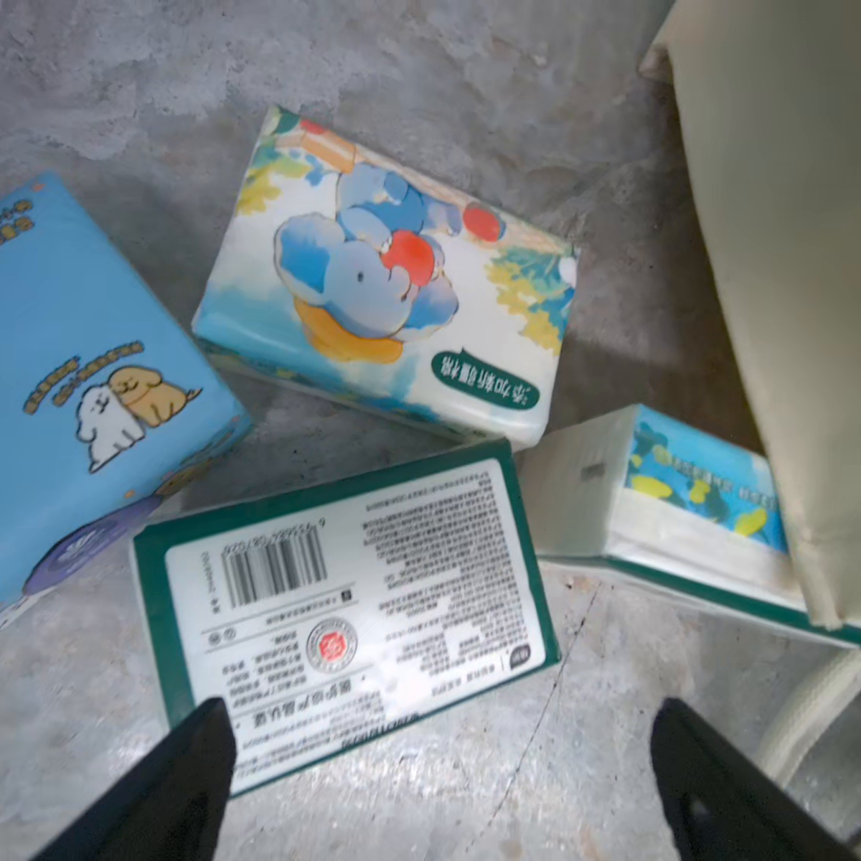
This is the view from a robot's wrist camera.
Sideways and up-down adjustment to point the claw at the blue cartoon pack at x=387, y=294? left 21 mm and up 51 mm
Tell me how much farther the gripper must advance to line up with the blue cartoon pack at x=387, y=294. 125 mm
